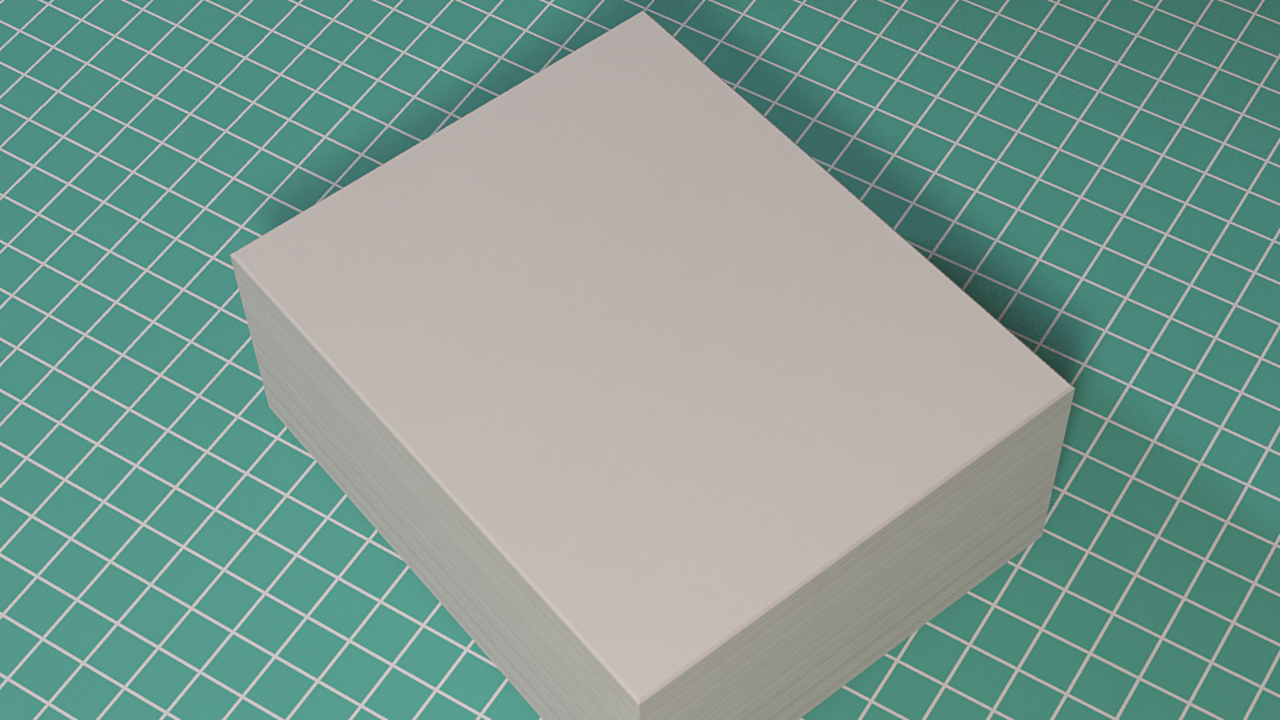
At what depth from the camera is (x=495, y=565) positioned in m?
0.537

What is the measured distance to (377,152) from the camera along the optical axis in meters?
0.689

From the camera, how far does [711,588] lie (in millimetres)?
521

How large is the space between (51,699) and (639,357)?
0.563 feet

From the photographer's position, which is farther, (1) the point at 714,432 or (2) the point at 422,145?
(2) the point at 422,145

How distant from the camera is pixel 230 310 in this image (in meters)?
0.655

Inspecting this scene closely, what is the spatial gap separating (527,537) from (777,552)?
0.186 feet

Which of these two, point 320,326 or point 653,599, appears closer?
point 653,599

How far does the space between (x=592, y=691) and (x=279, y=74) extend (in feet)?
0.859

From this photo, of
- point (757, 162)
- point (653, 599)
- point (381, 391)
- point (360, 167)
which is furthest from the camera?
point (360, 167)

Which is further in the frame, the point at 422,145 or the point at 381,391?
the point at 422,145

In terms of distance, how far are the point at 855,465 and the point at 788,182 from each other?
0.286 ft

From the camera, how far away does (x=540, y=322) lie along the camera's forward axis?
566 mm

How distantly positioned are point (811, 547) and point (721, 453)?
3.3 centimetres

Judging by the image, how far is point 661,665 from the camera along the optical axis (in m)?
0.509

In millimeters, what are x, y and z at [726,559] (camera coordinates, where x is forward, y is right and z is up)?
(525, 19, -45)

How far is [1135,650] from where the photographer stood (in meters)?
0.586

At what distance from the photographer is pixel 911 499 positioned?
0.534 meters

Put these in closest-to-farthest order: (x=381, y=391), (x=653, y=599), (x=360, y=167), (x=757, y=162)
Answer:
(x=653, y=599), (x=381, y=391), (x=757, y=162), (x=360, y=167)

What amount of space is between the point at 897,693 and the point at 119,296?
247mm

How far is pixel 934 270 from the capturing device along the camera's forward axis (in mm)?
573

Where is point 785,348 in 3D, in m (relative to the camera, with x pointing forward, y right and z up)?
(0.560, 0.035, 0.003)

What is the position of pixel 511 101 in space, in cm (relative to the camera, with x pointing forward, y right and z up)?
(60.9, -3.4, 6.7)
